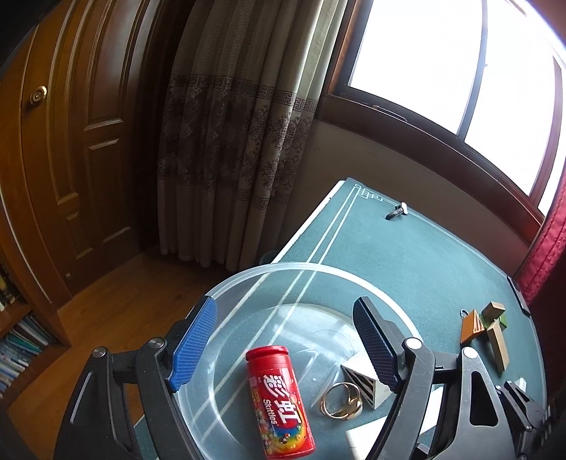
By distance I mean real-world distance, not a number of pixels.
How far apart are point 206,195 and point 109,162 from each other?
0.474 meters

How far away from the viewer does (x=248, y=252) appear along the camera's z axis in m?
0.965

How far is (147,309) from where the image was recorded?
81.9 centimetres

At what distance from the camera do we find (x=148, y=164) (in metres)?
0.844

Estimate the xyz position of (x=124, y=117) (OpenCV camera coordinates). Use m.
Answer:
(-0.651, -0.499, 0.608)

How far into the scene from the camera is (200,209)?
35.33 inches

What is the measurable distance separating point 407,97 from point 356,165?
1.226ft

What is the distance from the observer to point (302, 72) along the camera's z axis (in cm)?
55.9

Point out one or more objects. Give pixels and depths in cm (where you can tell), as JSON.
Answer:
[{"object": "clear bowl", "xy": [248, 280]}, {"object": "red tube", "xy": [279, 400], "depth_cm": 11.6}]

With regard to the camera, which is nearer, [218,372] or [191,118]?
[218,372]

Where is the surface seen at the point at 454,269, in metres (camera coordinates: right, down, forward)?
(0.363, 0.065, 0.353)

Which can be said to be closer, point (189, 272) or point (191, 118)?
point (191, 118)

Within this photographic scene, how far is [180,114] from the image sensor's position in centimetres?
66.1

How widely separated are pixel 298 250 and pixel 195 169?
0.689 m

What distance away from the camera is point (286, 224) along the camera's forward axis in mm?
988

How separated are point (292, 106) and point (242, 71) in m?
0.232

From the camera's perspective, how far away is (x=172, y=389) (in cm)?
5.5

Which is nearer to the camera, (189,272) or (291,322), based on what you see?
(291,322)
